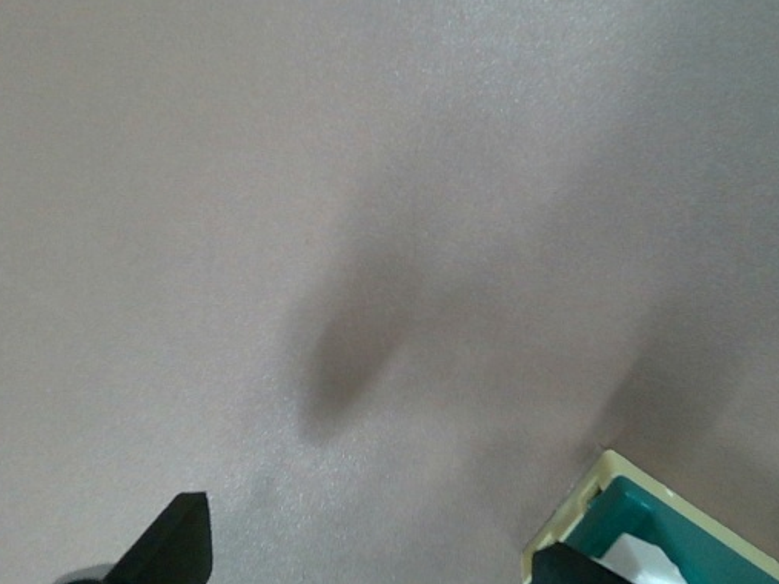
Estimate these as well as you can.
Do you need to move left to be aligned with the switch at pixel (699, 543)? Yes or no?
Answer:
No.
